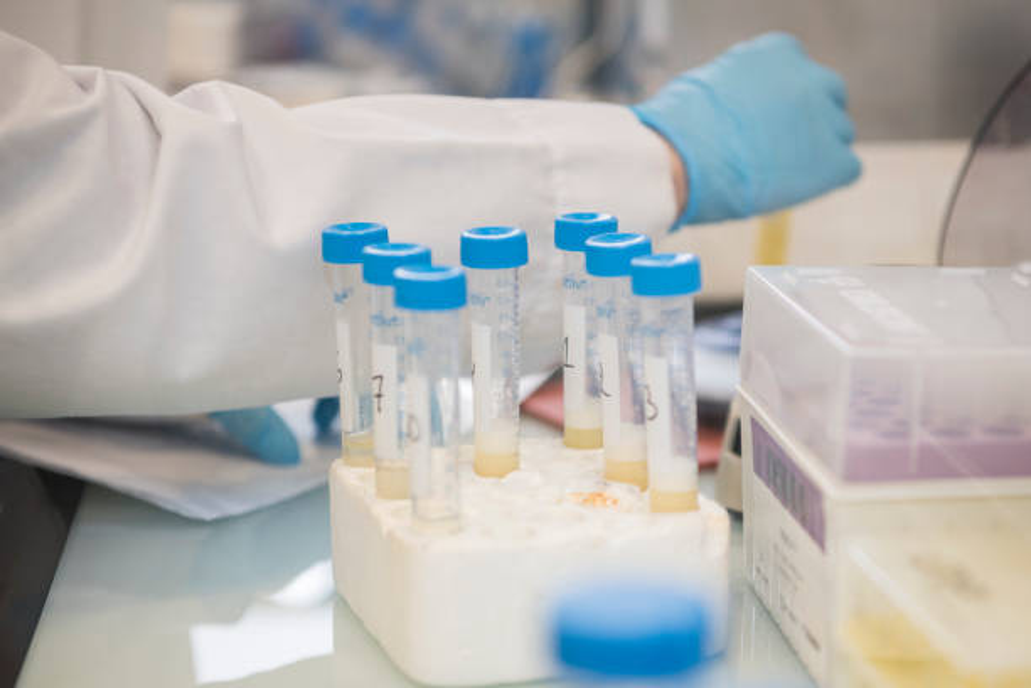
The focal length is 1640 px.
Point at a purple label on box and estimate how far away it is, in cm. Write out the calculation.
Position in the image: (787, 483)
Endpoints: (752, 419), (824, 547)
Apparent size = sqrt((824 - 752)**2 + (547 - 419)**2) = 147 px
True size ~ 5.4 cm
Depth = focal length * true size / apparent size = 1640 * 5.4 / 147 = 60.2 cm
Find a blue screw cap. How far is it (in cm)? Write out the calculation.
Position in the image: (630, 629)
Endpoints: (553, 629), (708, 629)
Apparent size = 708 - 553 = 155 px
True size ~ 4.0 cm
Depth = focal length * true size / apparent size = 1640 * 4.0 / 155 = 42.3 cm
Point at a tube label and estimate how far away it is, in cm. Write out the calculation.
Position in the image: (416, 432)
Endpoints: (415, 375), (420, 494)
Apparent size = sqrt((420 - 415)**2 + (494 - 375)**2) = 119 px
True size ~ 4.3 cm
Depth = focal length * true size / apparent size = 1640 * 4.3 / 119 = 59.3 cm
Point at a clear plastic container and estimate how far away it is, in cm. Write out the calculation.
Position in the image: (432, 387)
Endpoints: (428, 265), (435, 528)
Apparent size = sqrt((435 - 428)**2 + (528 - 265)**2) = 263 px
True size ~ 9.4 cm
Depth = focal length * true size / apparent size = 1640 * 9.4 / 263 = 58.6 cm
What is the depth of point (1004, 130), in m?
0.775
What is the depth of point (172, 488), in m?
0.760
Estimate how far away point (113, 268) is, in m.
0.671
